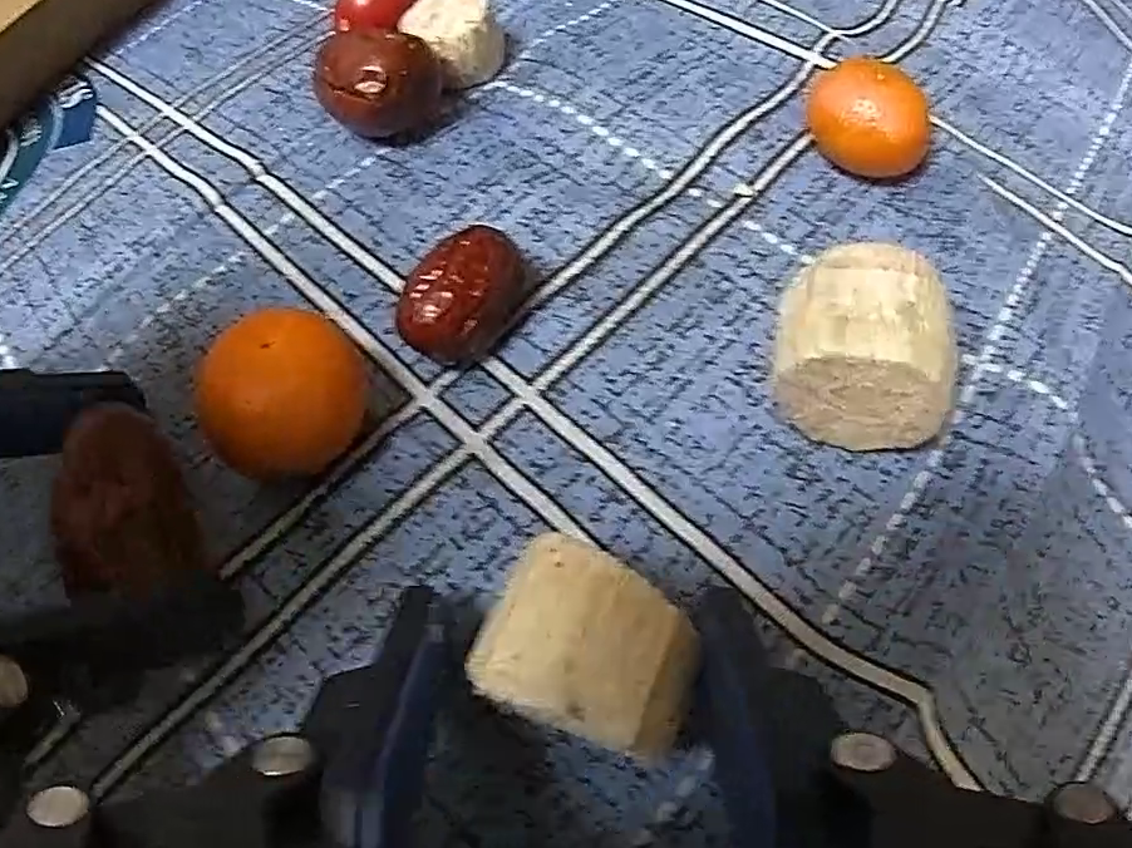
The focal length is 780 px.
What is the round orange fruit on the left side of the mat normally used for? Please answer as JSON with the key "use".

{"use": "eating"}

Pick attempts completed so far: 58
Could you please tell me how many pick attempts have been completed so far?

58 pick attempts

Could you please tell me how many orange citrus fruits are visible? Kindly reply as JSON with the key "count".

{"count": 2}

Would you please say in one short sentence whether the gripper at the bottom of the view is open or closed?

The gripper is open, with its jaws apart on either side of a pale chunk.

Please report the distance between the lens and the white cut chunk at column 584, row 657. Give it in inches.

3.9 inches

